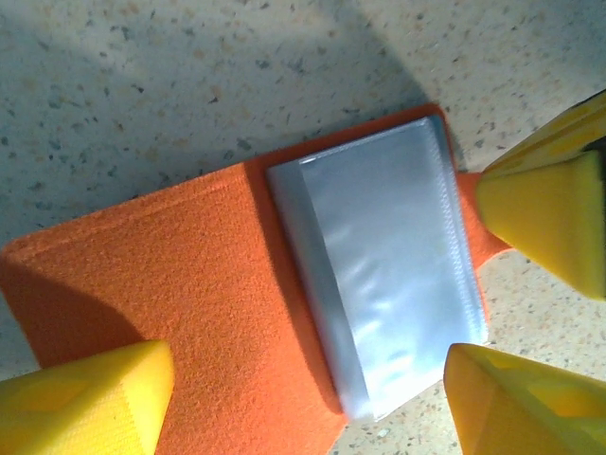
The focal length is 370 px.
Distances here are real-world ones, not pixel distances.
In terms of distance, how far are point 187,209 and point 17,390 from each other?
0.057 metres

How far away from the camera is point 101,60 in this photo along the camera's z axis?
0.103 m

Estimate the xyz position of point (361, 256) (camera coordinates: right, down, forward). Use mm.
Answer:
(19, 10, 123)

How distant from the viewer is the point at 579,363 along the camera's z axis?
0.621 feet

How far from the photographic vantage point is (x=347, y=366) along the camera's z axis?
0.423ft

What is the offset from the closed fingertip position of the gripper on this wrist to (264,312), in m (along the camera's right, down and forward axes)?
(-0.014, -0.007, 0.025)

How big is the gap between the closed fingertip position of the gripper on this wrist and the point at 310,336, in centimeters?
3.4

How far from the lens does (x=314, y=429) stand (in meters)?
0.130

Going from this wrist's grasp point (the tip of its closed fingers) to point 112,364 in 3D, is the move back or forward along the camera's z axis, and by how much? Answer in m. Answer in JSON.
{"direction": "back", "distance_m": 0.017}

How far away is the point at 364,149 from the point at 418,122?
0.025 m

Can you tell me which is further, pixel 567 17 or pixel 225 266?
pixel 567 17

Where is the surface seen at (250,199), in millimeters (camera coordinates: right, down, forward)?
(-16, -9, 116)

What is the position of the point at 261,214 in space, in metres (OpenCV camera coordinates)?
(-0.013, -0.004, 0.117)

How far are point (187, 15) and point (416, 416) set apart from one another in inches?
6.80

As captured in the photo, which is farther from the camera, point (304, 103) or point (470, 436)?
point (304, 103)

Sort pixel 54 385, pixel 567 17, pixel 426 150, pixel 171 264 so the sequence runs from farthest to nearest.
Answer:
pixel 567 17, pixel 426 150, pixel 171 264, pixel 54 385

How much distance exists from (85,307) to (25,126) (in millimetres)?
52

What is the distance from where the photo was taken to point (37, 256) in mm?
89

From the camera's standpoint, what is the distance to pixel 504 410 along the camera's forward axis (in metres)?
0.068

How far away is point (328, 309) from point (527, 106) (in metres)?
0.124

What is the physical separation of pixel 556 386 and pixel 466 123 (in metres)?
0.108

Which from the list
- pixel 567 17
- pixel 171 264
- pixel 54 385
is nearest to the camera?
pixel 54 385

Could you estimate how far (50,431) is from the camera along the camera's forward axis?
5.4 centimetres

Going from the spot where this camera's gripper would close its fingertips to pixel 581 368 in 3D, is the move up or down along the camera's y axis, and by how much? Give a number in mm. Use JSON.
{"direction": "down", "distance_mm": 39}

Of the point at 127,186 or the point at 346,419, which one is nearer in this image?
the point at 127,186

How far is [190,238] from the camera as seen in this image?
0.107m

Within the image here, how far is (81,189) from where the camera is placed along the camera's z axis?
0.345 feet
